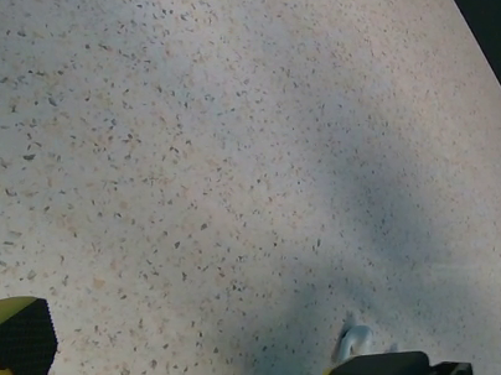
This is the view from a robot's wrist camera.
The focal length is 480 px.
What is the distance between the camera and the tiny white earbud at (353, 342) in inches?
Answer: ~12.6 in
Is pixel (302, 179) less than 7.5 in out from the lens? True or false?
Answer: false
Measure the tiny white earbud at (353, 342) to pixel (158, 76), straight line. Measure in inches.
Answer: ~8.2 in
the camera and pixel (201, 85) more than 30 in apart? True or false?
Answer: false
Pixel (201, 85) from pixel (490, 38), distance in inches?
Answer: ~19.5 in
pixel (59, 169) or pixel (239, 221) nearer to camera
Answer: pixel (59, 169)
